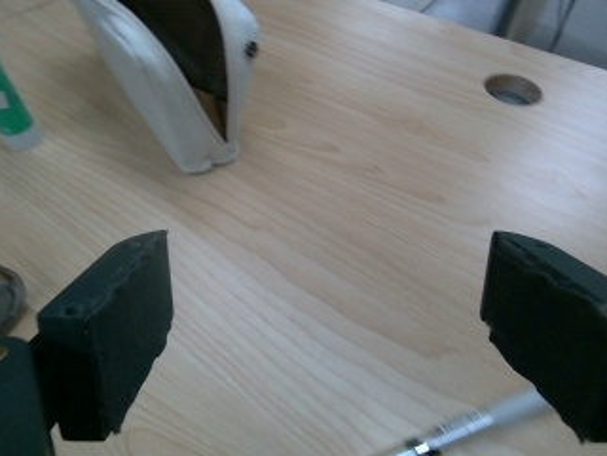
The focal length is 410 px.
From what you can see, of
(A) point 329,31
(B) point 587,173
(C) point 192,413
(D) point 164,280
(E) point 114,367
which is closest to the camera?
(E) point 114,367

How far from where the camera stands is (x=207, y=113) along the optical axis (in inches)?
10.43

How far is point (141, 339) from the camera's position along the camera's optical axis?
79 millimetres

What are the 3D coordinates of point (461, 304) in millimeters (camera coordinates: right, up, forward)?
(90, -44, 236)

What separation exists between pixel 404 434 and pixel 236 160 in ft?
0.679

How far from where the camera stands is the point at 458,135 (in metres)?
0.327

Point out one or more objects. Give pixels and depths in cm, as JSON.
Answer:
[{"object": "silver pen", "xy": [469, 424], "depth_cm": 19.6}]

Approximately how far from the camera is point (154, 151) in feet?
1.008

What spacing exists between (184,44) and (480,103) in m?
0.245

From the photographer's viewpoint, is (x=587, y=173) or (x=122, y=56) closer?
(x=122, y=56)

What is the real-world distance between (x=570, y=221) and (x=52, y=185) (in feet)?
1.161

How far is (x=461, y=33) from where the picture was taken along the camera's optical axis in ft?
1.409

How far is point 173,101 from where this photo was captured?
0.799ft

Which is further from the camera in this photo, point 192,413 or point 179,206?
point 179,206

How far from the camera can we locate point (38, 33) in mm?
409

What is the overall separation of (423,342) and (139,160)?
0.230m

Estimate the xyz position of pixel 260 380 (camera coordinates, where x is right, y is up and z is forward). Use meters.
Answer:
(-0.022, -0.077, 0.206)

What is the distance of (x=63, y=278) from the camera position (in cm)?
23.8
